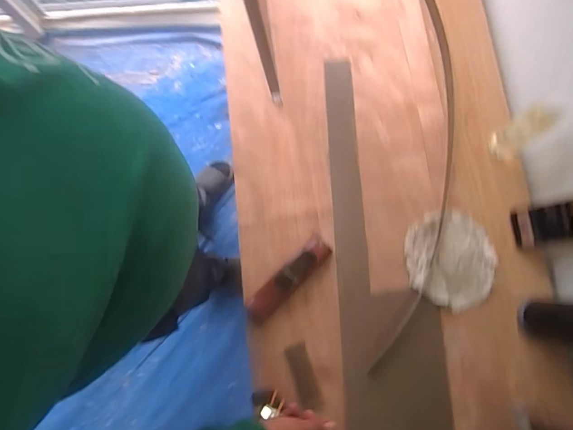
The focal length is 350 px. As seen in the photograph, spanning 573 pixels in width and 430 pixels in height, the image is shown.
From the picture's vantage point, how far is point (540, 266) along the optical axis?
0.661 metres

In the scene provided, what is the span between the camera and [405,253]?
684mm

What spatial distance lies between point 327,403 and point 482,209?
487 millimetres

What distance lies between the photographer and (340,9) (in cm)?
81.0

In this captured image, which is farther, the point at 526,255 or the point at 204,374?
the point at 204,374

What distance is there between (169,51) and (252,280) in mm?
1245

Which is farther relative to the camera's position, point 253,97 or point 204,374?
point 204,374

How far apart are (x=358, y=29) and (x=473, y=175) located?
41.3 centimetres

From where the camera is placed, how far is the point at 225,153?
140.4 cm

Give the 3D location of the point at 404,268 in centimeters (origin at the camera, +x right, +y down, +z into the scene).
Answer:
(22.8, 10.3, 67.8)

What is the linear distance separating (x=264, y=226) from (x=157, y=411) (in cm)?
89.4

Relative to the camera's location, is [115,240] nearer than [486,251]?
Yes

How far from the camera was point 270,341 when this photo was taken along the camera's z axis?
0.671m

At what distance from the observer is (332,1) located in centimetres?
82.1

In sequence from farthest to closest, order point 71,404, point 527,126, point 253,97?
point 71,404
point 253,97
point 527,126

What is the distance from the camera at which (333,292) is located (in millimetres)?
676

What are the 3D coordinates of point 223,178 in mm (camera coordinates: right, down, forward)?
(-231, -137, 1317)

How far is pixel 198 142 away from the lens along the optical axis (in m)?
1.401

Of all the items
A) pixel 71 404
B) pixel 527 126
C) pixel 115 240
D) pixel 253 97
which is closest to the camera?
pixel 115 240

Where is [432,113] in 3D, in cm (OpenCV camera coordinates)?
(31.6, -22.0, 74.8)

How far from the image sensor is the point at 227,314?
4.227 feet

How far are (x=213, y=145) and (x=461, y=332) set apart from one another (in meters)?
1.084

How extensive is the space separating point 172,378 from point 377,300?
0.904m
